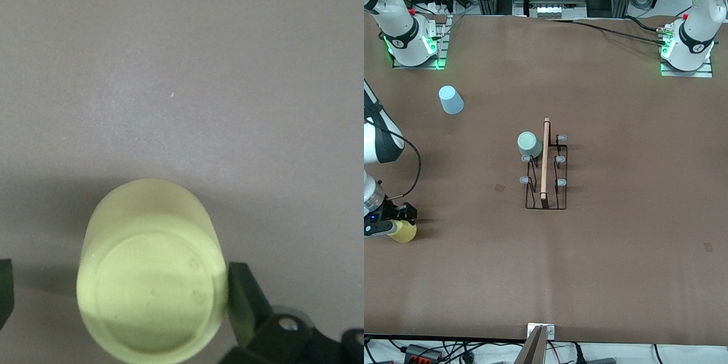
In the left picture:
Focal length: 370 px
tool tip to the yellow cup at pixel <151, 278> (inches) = 1.4
